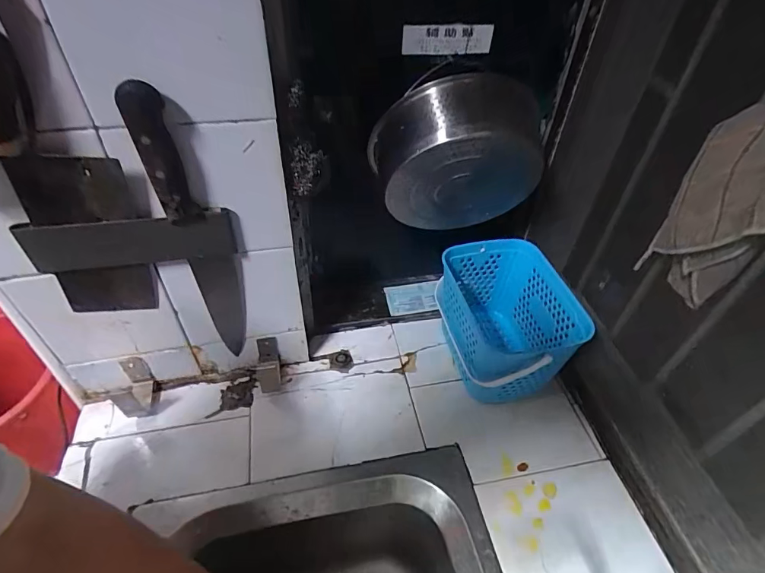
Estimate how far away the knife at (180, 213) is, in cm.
47.1
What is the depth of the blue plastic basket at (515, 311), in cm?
62.4
